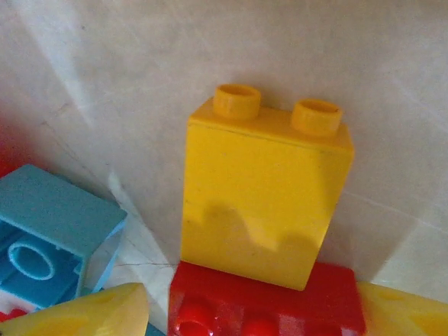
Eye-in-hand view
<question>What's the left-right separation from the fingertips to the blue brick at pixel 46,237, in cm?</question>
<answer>Left: 4.8 centimetres.</answer>
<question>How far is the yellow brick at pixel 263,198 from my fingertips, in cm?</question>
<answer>4.5 centimetres.</answer>
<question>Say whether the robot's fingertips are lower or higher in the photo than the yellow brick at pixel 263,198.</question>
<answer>Lower.</answer>
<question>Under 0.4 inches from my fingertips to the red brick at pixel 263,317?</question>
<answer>No.</answer>
